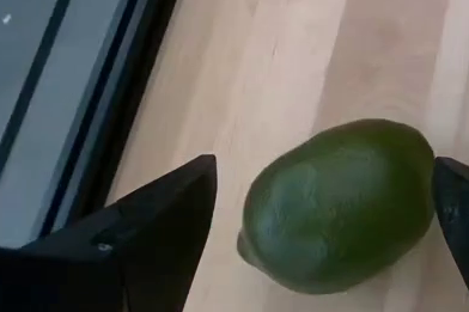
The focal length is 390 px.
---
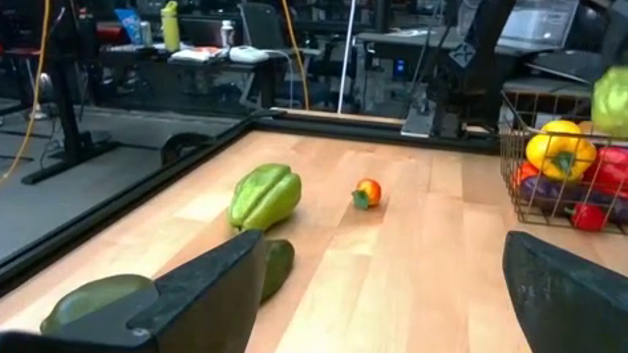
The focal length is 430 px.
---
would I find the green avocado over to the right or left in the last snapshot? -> left
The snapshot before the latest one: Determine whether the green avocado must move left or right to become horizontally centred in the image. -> left
